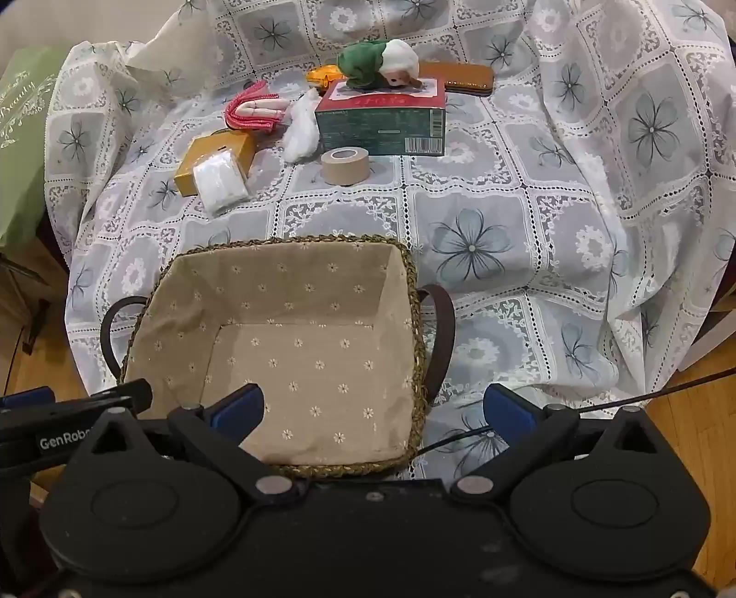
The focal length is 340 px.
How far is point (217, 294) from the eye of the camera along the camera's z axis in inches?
12.93

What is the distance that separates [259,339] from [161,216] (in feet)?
0.678

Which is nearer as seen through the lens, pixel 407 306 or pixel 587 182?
pixel 407 306

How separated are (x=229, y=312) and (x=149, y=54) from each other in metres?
0.539

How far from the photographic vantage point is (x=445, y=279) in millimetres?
305

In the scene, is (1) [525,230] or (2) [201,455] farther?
(1) [525,230]

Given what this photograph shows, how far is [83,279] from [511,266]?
0.512 metres

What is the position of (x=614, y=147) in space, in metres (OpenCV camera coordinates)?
(0.263, -0.173, 0.287)

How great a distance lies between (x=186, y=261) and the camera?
0.300 m

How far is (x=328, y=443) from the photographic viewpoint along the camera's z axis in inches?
11.24

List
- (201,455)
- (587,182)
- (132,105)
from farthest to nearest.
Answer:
(132,105)
(587,182)
(201,455)

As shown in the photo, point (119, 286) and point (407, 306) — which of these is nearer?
point (407, 306)

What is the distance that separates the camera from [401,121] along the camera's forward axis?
32.9 cm

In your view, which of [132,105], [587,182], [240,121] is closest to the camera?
[587,182]

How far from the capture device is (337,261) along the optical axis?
0.304 m

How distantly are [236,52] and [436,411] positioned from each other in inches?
25.51

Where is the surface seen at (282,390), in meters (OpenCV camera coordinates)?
(-0.089, 0.083, 0.314)

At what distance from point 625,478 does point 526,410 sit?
0.153 feet

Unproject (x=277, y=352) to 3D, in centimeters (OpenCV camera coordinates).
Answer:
(-9.9, 4.9, 33.6)

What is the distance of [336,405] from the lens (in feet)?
1.000

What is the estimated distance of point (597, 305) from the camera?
0.304m

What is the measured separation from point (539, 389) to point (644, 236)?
191 millimetres

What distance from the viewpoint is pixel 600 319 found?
310 millimetres
